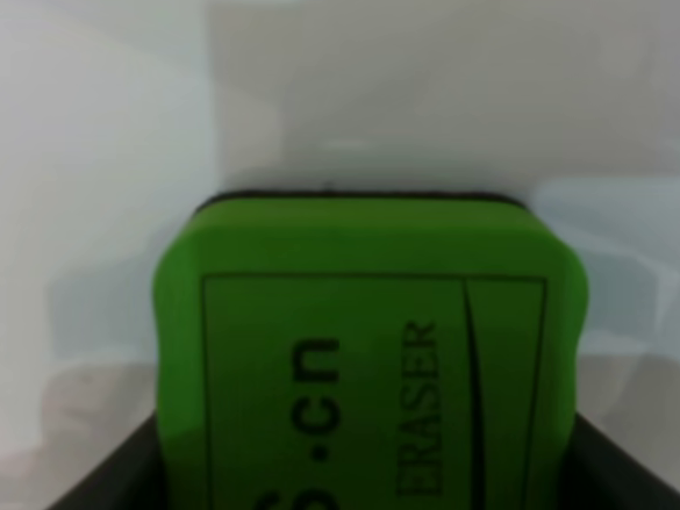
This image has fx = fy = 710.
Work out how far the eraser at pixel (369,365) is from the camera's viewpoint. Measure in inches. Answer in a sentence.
The z-distance from the camera to the eraser at pixel (369,365) is 4 inches.

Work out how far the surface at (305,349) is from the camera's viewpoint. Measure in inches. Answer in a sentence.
The z-distance from the camera to the surface at (305,349) is 4 inches.

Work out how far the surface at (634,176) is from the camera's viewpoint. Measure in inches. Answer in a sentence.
The z-distance from the camera to the surface at (634,176) is 4 inches.

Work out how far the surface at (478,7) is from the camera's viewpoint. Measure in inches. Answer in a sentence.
The z-distance from the camera to the surface at (478,7) is 4 inches.

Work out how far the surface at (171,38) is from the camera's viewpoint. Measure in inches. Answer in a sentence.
The z-distance from the camera to the surface at (171,38) is 4 inches.

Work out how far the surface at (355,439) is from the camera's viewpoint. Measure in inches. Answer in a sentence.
The z-distance from the camera to the surface at (355,439) is 4 inches.

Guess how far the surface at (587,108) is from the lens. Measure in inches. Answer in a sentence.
The depth of the surface at (587,108) is 4 inches.

